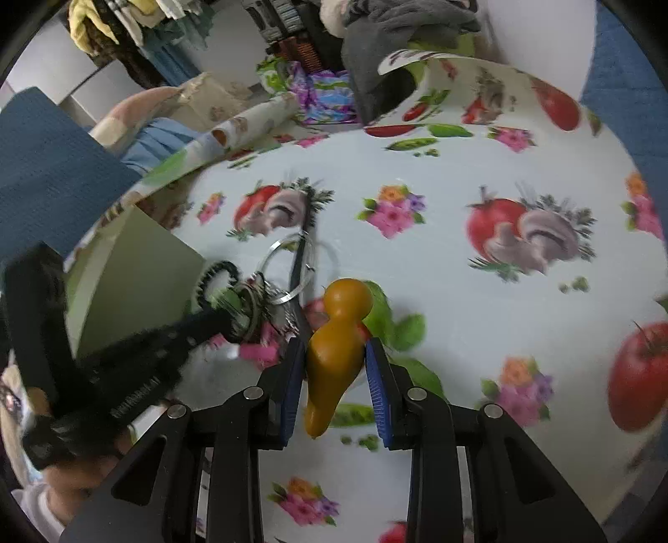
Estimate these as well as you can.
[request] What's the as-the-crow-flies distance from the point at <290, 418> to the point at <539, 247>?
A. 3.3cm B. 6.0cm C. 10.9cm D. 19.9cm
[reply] D
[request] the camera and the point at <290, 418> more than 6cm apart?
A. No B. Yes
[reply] B
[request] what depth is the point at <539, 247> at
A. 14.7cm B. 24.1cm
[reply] A
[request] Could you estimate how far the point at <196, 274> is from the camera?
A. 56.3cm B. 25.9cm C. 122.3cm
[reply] B
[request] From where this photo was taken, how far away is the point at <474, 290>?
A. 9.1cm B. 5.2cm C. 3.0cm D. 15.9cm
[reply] D
